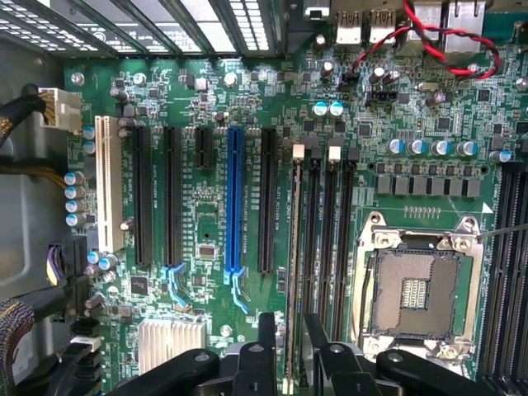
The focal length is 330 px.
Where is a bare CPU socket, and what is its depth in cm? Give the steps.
Location: (417, 289)
Opposite edges: (411, 335), (418, 251)
Size in the image = √((418 - 411)² + (335 - 251)²) = 84 px
True size ≈ 5.6 cm
Depth = focal length × true size / size in the image = 330 × 5.6 / 84 = 22.0 cm
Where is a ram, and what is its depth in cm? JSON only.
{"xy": [293, 248], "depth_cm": 20.8}
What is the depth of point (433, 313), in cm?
20.5
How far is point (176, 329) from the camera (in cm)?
21.7
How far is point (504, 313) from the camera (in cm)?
20.2
